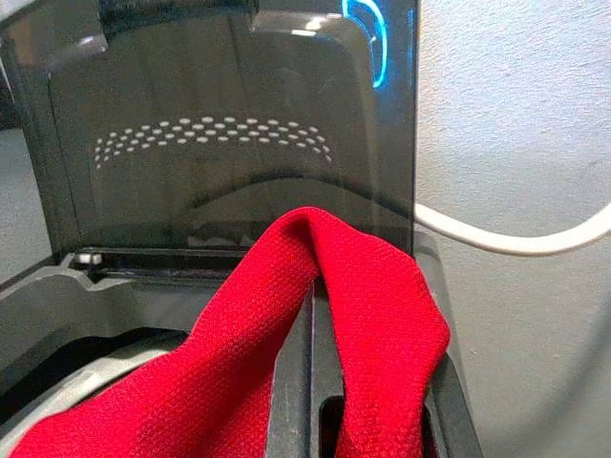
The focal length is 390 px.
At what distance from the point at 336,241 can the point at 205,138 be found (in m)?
0.321

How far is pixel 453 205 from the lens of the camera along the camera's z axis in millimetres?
479

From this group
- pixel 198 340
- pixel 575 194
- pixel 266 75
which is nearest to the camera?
pixel 198 340

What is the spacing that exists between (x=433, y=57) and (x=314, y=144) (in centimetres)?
19.4

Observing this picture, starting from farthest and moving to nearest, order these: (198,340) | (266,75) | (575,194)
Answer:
(575,194)
(266,75)
(198,340)

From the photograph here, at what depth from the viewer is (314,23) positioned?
31.1 centimetres

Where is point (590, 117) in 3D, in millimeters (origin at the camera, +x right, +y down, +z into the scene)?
(308, -116, 418)

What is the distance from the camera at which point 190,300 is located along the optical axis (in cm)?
40.6

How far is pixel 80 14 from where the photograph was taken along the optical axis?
0.365m

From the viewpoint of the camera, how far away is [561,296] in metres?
0.467

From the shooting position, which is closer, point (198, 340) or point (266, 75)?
point (198, 340)

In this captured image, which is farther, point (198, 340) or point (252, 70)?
point (252, 70)

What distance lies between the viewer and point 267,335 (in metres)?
0.089

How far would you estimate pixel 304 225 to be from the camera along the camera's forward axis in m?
0.101

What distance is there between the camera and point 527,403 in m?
0.528

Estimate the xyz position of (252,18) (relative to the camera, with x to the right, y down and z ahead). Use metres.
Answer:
(-0.045, -0.173, 0.323)

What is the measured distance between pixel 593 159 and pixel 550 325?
0.680ft

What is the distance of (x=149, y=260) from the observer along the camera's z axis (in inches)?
16.59

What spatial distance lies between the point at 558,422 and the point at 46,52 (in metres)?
0.761

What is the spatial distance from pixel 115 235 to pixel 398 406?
447mm

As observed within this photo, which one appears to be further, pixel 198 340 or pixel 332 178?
pixel 332 178

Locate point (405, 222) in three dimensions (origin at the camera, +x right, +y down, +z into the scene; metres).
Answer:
(0.087, -0.002, 0.338)

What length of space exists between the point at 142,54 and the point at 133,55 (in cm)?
1.1
